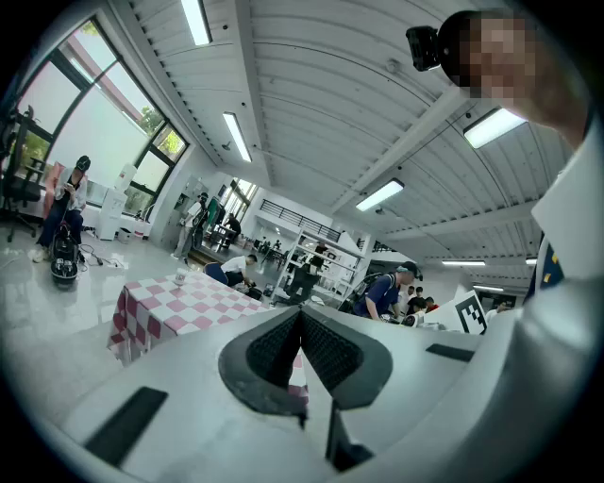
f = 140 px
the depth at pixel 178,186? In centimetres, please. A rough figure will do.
262 centimetres.
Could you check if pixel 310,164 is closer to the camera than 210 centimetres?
Nope.
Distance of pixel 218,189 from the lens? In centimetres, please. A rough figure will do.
453 centimetres.
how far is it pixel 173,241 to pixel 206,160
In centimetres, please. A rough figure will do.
241 centimetres.
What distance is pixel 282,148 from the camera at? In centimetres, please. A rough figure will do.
248 centimetres.
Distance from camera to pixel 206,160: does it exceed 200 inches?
Nope.
